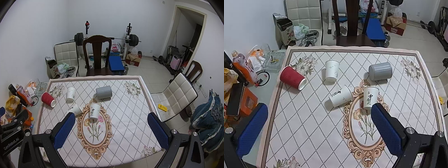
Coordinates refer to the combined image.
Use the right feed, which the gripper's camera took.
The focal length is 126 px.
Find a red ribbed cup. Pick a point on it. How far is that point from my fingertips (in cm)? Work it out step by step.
Where the fingertips would meet: pixel (318, 99), depth ≈ 13.1 cm
Red ribbed cup: pixel (292, 77), depth ≈ 55.6 cm
Ahead = object depth - fingertip depth = 55.6 - 13.1 = 42.5 cm
Right of the fingertips ≈ -11.6 cm
Down from the fingertips ≈ 1.5 cm
Distance = √(ahead² + right² + down²) = √(42.5² + (-11.6)² + 1.5²) = 44.1 cm
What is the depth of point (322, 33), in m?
1.394
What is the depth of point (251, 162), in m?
0.369
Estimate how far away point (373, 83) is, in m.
0.572
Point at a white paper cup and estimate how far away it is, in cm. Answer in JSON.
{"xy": [341, 96], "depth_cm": 48.9}
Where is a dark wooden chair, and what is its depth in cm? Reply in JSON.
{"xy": [351, 16], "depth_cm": 117.4}
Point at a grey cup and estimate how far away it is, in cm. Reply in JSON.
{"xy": [380, 71], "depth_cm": 53.1}
